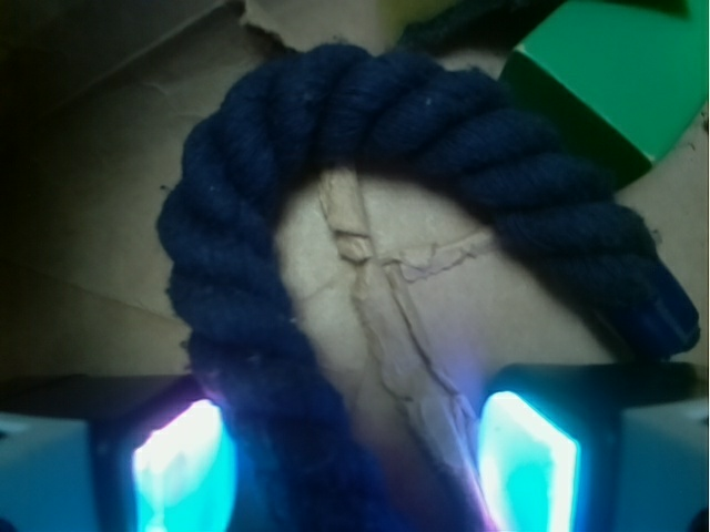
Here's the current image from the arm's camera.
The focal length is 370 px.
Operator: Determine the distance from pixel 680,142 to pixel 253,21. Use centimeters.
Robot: 8.6
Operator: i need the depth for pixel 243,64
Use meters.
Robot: 0.069
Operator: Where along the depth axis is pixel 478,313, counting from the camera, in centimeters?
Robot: 6.2
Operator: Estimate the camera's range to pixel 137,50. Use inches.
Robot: 2.7
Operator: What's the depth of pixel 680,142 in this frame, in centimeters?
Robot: 6.4
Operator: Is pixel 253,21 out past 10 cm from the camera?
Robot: no
